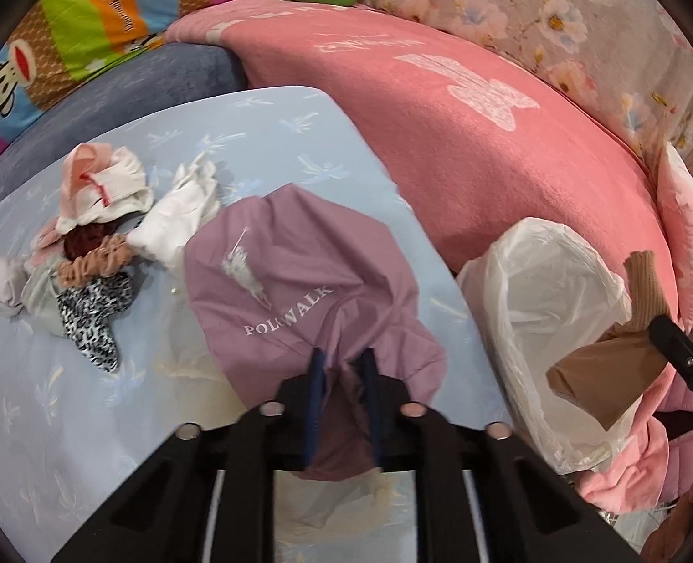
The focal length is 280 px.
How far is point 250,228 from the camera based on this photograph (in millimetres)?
122

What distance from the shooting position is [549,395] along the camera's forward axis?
0.988 ft

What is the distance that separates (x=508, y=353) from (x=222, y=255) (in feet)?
0.588

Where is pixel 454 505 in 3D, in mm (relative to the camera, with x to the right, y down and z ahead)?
(23, 47, 41)

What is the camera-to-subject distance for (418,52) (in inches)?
14.79

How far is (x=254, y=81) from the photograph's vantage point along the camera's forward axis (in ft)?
1.534

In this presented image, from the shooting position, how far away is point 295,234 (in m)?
0.127

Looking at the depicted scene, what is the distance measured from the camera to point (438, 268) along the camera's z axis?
0.209m

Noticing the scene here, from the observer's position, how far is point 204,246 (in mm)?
122

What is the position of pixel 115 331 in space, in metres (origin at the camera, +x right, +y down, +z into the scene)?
(-0.164, 0.035, 0.146)

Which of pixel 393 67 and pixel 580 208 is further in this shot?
pixel 393 67

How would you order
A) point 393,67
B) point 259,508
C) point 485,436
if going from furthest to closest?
point 393,67 > point 485,436 > point 259,508

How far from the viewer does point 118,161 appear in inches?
7.04

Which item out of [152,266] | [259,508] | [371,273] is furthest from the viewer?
[152,266]

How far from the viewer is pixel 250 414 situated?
7.2 centimetres

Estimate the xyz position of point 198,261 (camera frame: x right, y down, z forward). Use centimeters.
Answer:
(-7.2, -1.0, 12.2)

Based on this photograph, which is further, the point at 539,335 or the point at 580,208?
the point at 539,335

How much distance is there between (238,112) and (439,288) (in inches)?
11.83

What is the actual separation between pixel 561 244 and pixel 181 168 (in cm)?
39.0

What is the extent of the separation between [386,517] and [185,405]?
13.9 centimetres

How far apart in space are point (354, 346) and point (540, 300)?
0.335m

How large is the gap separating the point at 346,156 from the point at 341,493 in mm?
275

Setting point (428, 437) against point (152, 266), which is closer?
point (428, 437)
